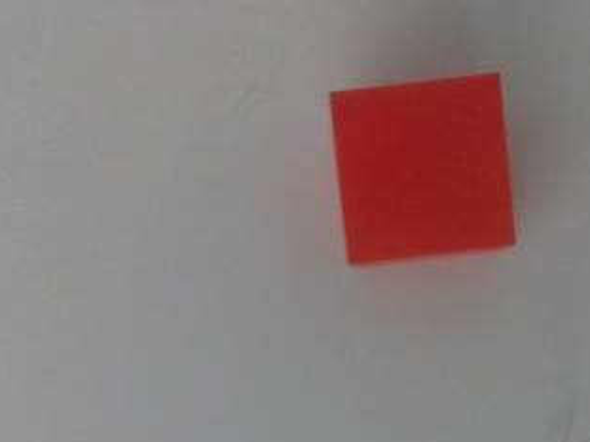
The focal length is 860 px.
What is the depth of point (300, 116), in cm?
29.4
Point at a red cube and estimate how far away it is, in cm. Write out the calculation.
Location: (424, 167)
Edge pixels: (414, 81), (433, 257)
Size in the image = sqrt((433 - 414)^2 + (257 - 81)^2) = 177 px
Actual size ≈ 4.9 cm
Depth = focal length * actual size / size in the image = 860 * 4.9 / 177 = 23.8 cm
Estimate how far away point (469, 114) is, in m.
0.24
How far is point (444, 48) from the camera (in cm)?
29.3
